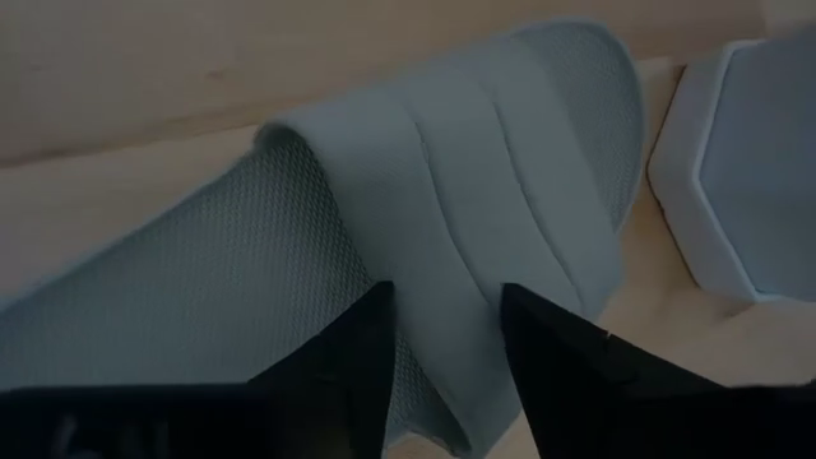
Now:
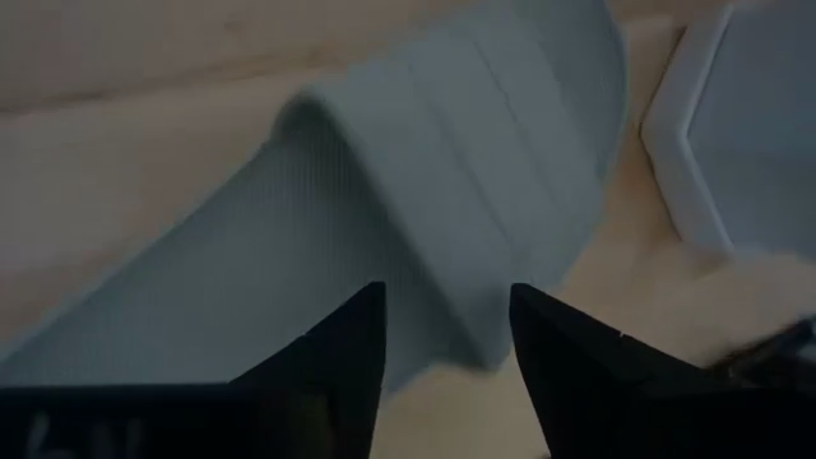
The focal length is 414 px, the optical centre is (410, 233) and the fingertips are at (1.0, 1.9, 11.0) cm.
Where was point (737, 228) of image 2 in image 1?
[762, 274]
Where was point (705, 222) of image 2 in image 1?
[726, 267]
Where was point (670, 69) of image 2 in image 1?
[673, 109]
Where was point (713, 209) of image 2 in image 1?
[734, 254]
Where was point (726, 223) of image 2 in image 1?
[749, 269]
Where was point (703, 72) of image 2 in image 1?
[710, 110]
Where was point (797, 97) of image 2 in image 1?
out of view
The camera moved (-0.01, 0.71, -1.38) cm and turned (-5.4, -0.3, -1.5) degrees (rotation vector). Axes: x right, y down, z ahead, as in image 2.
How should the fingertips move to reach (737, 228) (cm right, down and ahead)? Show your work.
In image 1: (762, 274)
Lens distortion: small
Without the rotation = (762, 274) rotated by (5.4, 0.3, 1.5) degrees = (763, 244)
Shift in x = 763 - 737 = 26 px
Pixels from centre = 763 - 410 = 353 px
Depth = (focal length * move right - pixels from centre * move ahead) / shift = (414 * (-0.01) - 353 * (-1.38)) / 26 = (-4.14 - (-487.14)) / 26 = 483 / 26 = 18.6 cm
Right of the camera ≈ 14.9 cm
Down from the camera ≈ -0.2 cm
From the fingertips = (right, down, depth) - fingertips = (14.9, -0.2, 18.6) - (1.0, 1.9, 11.0) = (13.9, -2.1, 7.6) cm
Between the fingers? no
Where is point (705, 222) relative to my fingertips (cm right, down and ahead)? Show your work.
In image 1: (726, 267)
Lens distortion: small
Without the rotation = (726, 267) rotated by (5.4, 0.3, 1.5) degrees = (728, 236)
Shift in x = 728 - 705 = 23 px
Pixels from centre = 728 - 410 = 318 px
Depth = (focal length * move right - pixels from centre * move ahead) / shift = (414 * (-0.01) - 318 * (-1.38)) / 23 = (-4.14 - (-438.84)) / 23 = 434.7 / 23 = 18.9 cm
Right of the camera ≈ 13.7 cm
Down from the camera ≈ -0.5 cm
From the fingertips = (right, down, depth) - fingertips = (13.7, -0.5, 18.9) - (1.0, 1.9, 11.0) = (12.7, -2.4, 7.9) cm
Between the fingers? no
